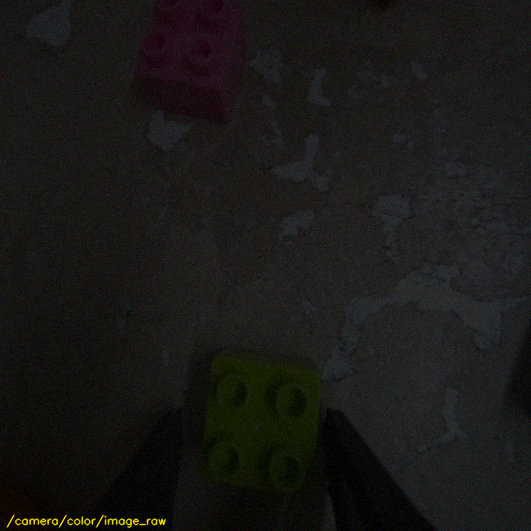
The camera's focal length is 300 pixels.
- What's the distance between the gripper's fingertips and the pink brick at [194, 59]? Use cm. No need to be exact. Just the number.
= 11
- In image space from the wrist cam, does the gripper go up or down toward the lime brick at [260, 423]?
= up
